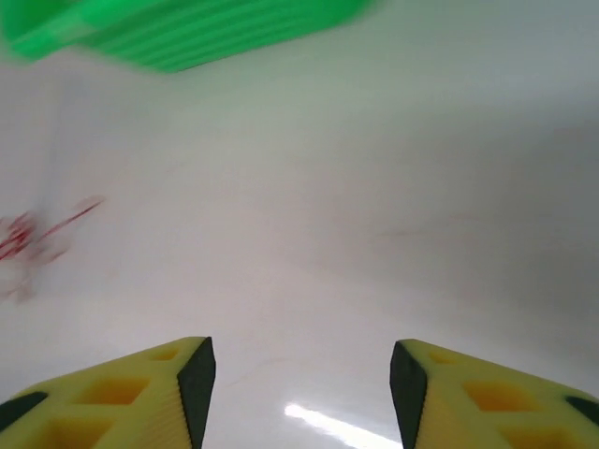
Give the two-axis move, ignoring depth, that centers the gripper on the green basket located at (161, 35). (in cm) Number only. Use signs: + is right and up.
[-7.4, +7.5]
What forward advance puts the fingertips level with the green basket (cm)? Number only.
14.4
